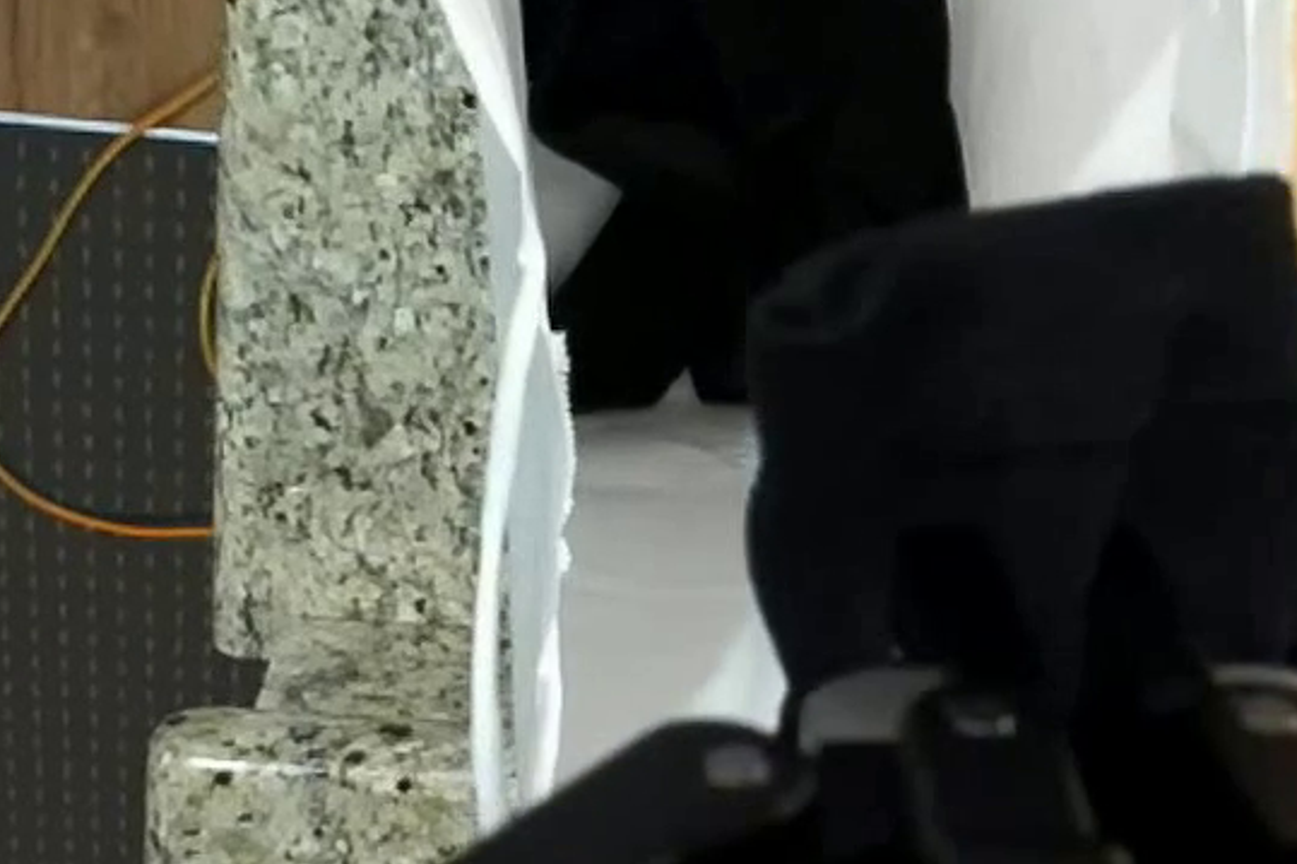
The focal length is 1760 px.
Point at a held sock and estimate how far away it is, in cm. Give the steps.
Position in the image: (1045, 407)
Edge pixels: (1115, 190), (1156, 706)
Size in pixels = sqrt((1156 - 1115)**2 + (706 - 190)**2) = 518 px
True size ~ 4.1 cm
Depth = focal length * true size / size in pixels = 1760 * 4.1 / 518 = 13.9 cm
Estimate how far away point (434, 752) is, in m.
0.578
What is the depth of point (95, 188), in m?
1.435
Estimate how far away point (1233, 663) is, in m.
0.148
